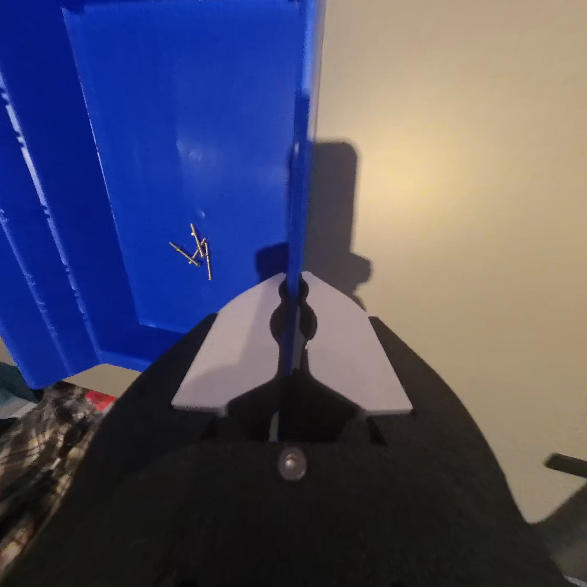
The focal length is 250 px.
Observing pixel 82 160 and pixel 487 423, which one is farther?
pixel 487 423

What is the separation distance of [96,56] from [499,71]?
26.3cm

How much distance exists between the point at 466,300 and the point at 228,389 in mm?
198

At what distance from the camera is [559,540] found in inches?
10.76

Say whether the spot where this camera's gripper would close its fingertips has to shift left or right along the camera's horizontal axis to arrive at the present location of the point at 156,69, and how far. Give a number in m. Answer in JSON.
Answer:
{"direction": "left", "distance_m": 0.096}

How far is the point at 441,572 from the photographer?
37 millimetres

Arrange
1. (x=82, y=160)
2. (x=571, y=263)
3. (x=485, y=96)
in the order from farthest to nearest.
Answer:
(x=82, y=160) → (x=571, y=263) → (x=485, y=96)

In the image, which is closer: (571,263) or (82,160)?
(571,263)

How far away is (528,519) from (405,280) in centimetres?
32.0

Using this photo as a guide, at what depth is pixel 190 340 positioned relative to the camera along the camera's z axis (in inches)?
3.26

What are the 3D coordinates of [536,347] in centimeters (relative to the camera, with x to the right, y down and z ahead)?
(19.1, 4.3, 19.4)

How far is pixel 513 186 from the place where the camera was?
157 mm

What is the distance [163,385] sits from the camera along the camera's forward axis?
2.68 inches

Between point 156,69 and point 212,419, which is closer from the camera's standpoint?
point 212,419

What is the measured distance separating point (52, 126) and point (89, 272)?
4.27 inches

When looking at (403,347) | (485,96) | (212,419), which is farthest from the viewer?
(485,96)

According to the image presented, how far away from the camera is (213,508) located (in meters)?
0.043

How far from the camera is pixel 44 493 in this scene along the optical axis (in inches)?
14.46

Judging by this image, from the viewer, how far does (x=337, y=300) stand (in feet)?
0.341

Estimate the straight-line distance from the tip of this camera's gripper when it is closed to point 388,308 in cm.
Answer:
10.7

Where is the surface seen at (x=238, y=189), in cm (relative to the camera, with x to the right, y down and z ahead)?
(-4.3, -8.2, 19.4)

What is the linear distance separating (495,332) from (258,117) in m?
0.242

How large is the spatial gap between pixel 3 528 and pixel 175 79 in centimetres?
59.1

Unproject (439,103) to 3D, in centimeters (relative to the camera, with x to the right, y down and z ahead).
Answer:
(8.8, -11.5, 14.9)

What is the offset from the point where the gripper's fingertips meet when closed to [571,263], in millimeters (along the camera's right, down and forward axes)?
(187, -11, 22)

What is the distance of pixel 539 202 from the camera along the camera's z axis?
0.157 m

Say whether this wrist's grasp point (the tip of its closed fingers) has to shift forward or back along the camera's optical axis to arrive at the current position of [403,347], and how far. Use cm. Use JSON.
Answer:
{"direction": "back", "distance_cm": 6.2}
